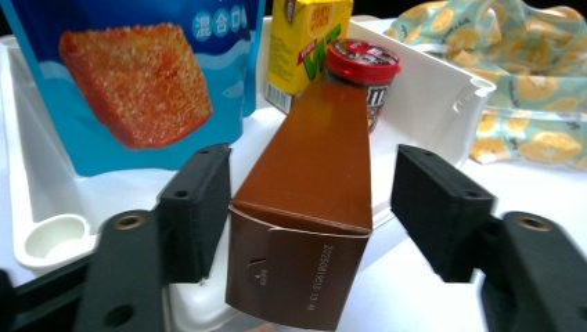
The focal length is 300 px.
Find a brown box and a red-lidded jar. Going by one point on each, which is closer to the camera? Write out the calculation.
Brown box: pixel (312, 208), depth ≈ 8.6 cm
Red-lidded jar: pixel (367, 65), depth ≈ 24.7 cm
Comparison: 8.6 < 24.7
Answer: brown box
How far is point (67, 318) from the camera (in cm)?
6.0
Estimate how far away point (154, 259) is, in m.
0.06
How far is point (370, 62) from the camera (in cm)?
25.1
